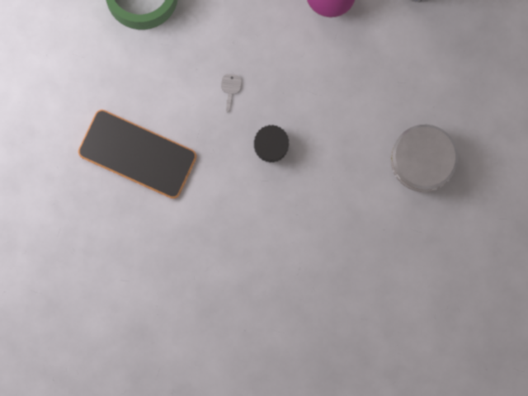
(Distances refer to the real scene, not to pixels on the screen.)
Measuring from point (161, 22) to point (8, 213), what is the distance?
0.318 metres

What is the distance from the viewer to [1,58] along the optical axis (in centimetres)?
236.0

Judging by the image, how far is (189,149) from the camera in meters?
2.339

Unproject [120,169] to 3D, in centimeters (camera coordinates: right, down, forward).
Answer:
(-18.6, -3.7, 233.5)

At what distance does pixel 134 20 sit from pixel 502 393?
2.212ft

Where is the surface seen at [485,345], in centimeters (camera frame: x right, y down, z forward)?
(28.5, 19.0, 231.8)

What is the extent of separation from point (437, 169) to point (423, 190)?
0.106 ft

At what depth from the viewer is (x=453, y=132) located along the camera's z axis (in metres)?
2.352

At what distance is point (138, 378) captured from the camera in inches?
90.93

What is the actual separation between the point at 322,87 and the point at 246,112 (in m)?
0.106

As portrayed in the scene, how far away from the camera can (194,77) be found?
2359 millimetres

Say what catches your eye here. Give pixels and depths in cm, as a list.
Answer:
- cap (271, 143): 232.0 cm
- can (424, 157): 231.2 cm

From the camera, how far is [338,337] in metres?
2.318

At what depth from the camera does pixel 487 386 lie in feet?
7.584

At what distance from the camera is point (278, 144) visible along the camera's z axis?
7.610ft
